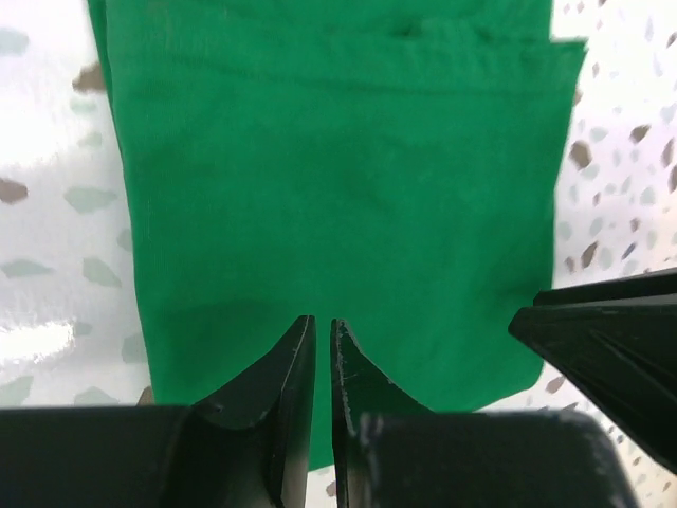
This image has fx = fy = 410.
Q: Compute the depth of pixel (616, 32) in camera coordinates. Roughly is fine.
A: 26 centimetres
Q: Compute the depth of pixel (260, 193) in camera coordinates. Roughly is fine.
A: 17 centimetres
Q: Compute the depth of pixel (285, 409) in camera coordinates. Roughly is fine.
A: 7 centimetres
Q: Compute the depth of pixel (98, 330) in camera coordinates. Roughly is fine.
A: 17 centimetres
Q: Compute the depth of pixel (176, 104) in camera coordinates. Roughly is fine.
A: 15 centimetres
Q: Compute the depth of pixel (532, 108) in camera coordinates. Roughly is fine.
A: 23 centimetres
